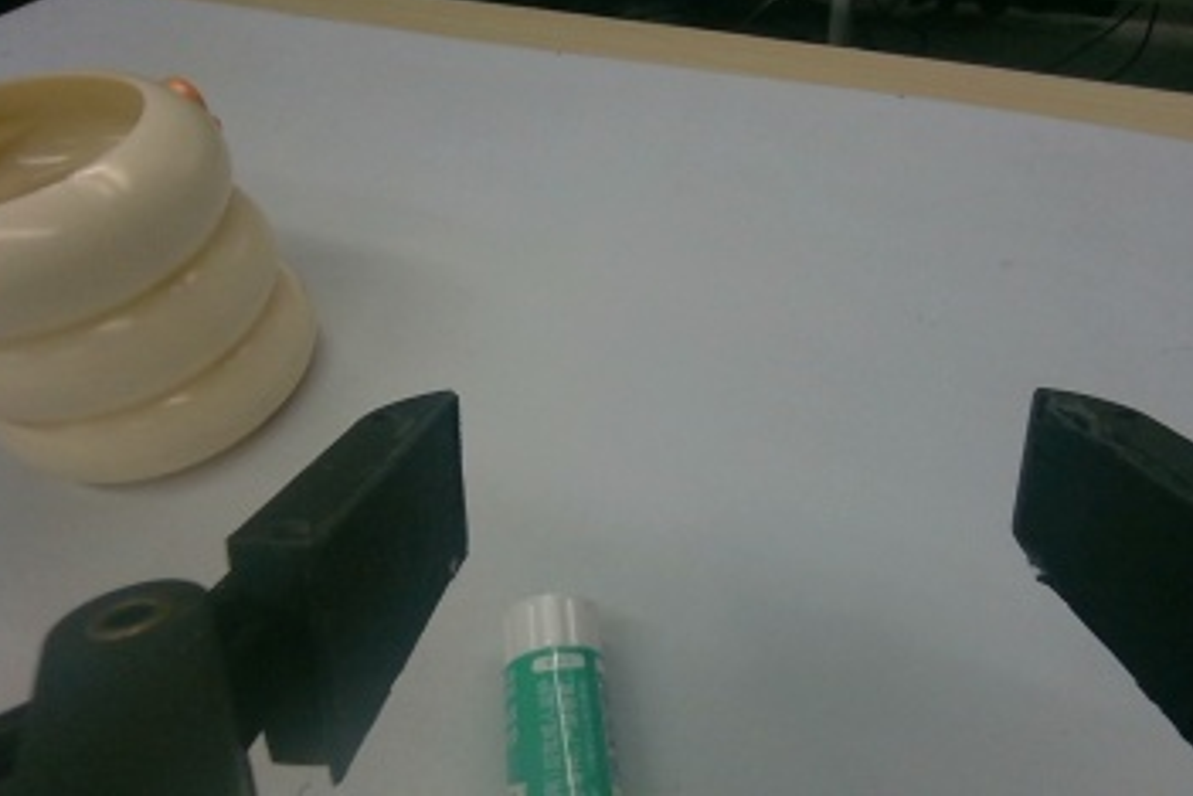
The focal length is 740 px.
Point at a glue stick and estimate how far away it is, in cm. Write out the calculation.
Pixel: (555, 702)
Edges: (504, 696), (603, 693)
Span in pixels = √((603 − 504)² + (696 − 693)²) = 99 px
Physical span ≈ 2.3 cm
Depth = focal length × physical span ÷ span in pixels = 740 × 2.3 ÷ 99 = 17.2 cm
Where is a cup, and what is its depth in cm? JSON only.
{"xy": [113, 277], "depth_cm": 19.0}
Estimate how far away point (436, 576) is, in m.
0.080
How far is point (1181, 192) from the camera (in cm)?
32.5
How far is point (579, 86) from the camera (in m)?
0.408
